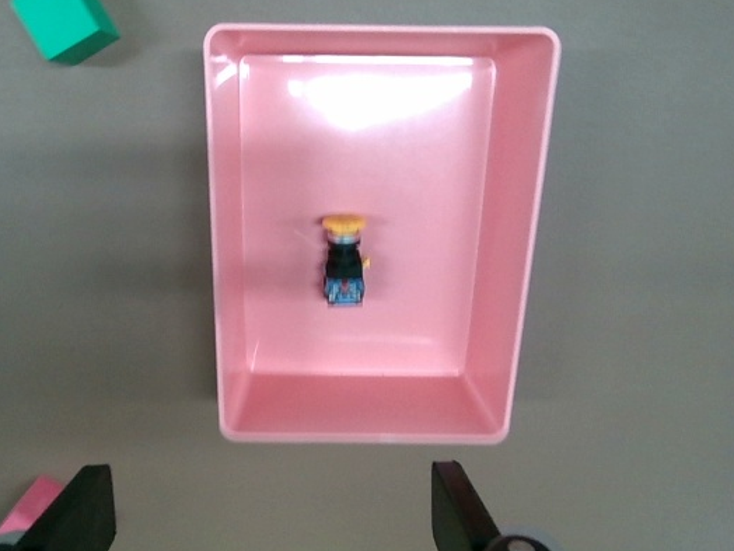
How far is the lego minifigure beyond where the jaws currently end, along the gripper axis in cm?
32.5
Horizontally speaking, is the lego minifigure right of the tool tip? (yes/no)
Yes
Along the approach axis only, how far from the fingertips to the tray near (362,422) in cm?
30.1
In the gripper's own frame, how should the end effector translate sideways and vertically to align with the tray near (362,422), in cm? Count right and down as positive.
[6.0, 10.6]
